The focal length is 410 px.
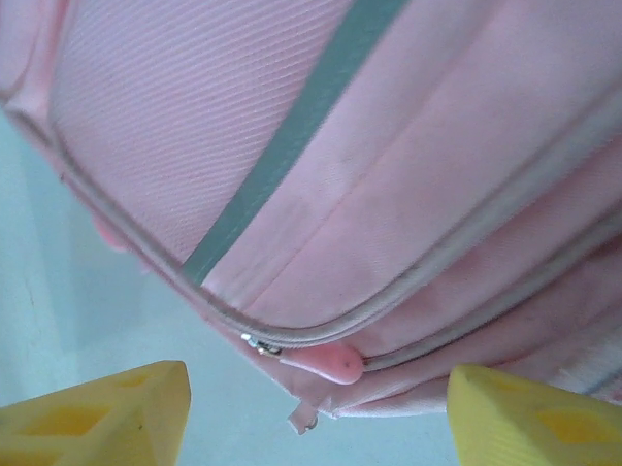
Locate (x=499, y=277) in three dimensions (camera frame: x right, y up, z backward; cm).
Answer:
(5.4, -1.3, -11.5)

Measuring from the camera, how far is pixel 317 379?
170 mm

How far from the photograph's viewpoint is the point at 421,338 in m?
0.136

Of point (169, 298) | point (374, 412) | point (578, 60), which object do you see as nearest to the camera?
point (578, 60)

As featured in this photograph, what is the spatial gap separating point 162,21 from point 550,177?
0.121 m

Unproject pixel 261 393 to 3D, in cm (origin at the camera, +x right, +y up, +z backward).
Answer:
(-3.3, -10.7, -26.8)

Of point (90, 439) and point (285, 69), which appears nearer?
point (90, 439)

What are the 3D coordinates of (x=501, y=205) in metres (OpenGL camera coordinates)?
(0.047, 0.007, -0.099)

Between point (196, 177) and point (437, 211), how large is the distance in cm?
8.2

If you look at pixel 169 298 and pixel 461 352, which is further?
pixel 169 298

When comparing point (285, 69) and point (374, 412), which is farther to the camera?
point (374, 412)

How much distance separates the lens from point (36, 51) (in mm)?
162

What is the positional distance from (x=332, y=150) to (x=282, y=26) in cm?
3.6

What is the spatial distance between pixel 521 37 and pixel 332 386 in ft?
0.438

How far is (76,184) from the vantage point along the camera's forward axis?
16.4 cm

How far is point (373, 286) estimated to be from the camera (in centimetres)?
12.1

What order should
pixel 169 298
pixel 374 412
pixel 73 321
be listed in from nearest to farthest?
pixel 374 412
pixel 169 298
pixel 73 321

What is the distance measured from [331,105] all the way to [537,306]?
8.3 centimetres

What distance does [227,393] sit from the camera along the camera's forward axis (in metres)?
0.288

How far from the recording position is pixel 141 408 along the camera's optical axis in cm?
7.1

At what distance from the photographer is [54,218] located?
15.62 inches

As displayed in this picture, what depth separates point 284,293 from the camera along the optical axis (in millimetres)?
137

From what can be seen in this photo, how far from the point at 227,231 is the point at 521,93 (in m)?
0.094
